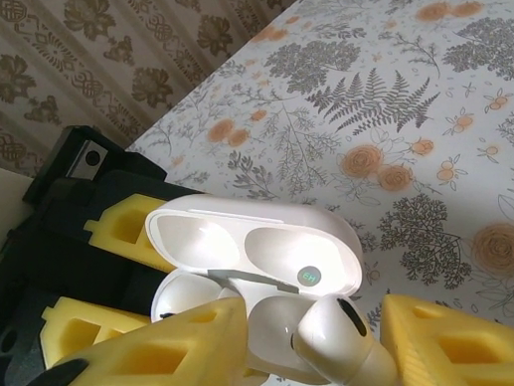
- Please tell me the depth of the earbud near (338, 349) as seen from the camera. Use inches. Leave out the unit.
= 3.0
- How far across, left or right, is the earbud near (338, 349) from the jaws in inches? Leave out the unit. Count right as positive.
= 0.2
